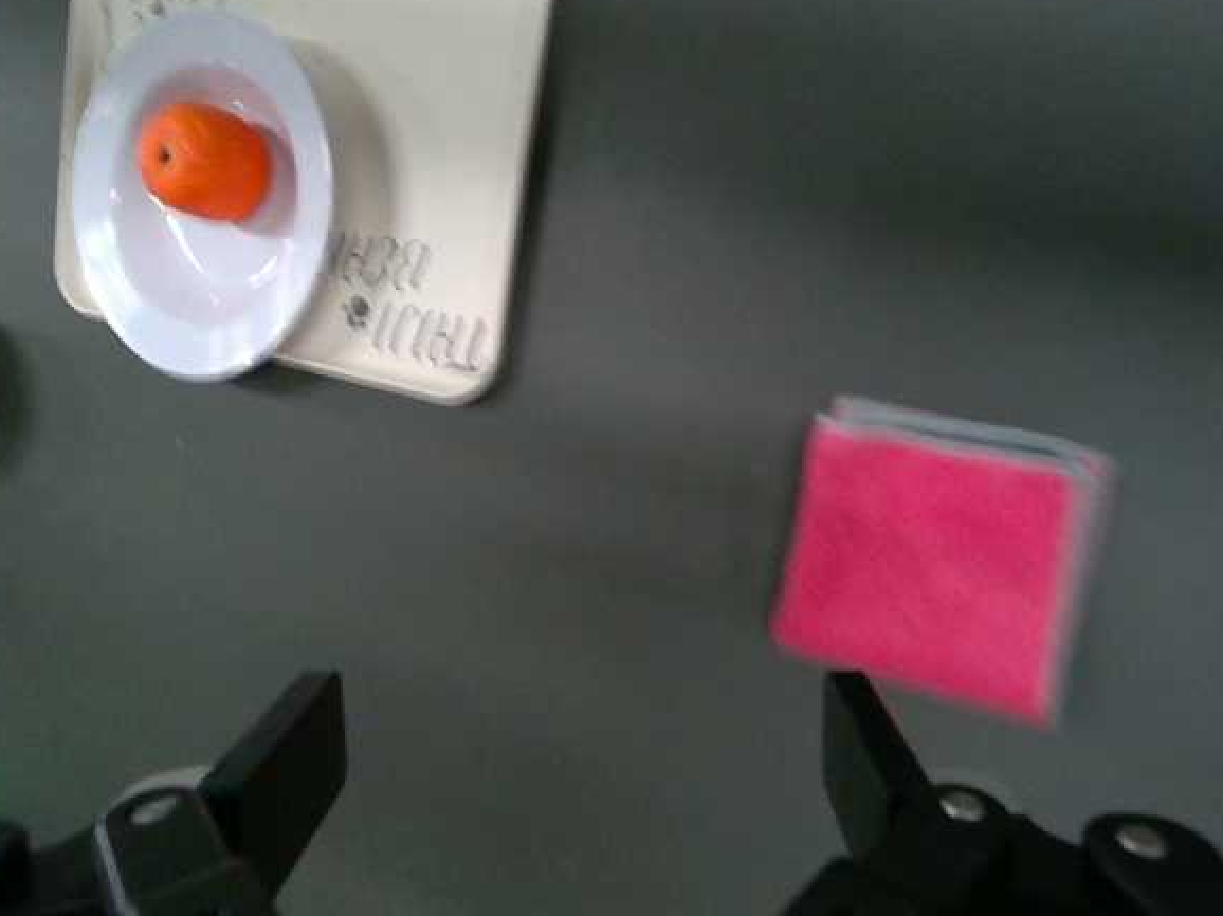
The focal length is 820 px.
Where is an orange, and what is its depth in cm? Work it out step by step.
Position in the image: (208, 159)
Edge pixels: (188, 212), (222, 109)
Span in the image = √((222 − 188)² + (212 − 109)²) = 108 px
Real span ≈ 6.4 cm
Distance from the camera = focal length × real span / span in the image = 820 × 6.4 / 108 = 48.6 cm
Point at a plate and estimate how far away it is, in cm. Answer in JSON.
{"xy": [174, 312], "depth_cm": 53.8}
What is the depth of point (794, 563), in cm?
38.0
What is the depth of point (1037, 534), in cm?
33.8
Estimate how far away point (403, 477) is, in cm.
48.9
